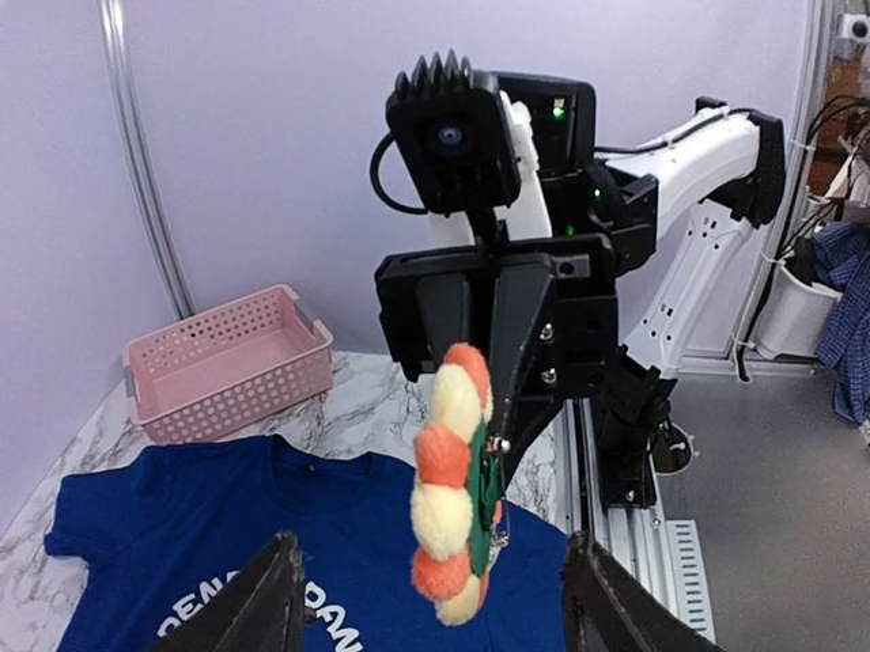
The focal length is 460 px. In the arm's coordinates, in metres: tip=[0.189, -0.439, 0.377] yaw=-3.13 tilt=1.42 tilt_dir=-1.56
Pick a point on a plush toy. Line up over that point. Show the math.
Plush toy: at (457, 488)
Spot straight below the gripper: (432, 558)
Offset right in the picture ≈ 0.006 m
Offset up in the picture ≈ 0.008 m
Picture right, in the arm's axes = (cos(yaw), sin(yaw)) = (cos(-3.13), sin(-3.13)) = (-1.000, -0.012)
Picture up, in the arm's axes = (-sin(yaw), cos(yaw)) = (0.012, -1.000)
Move = offset right × picture right + offset up × picture up = 0.006 × (-1.000, -0.012) + 0.008 × (0.012, -1.000) = (-0.006, -0.008) m
Target = tip + move = (0.189, -0.439) + (-0.006, -0.008) = (0.183, -0.447) m
Distance to move = √((-0.006)² + (-0.008)²) = 0.010 m
Already lined up (within 0.02 m)? 0.010 < 0.02, so yes
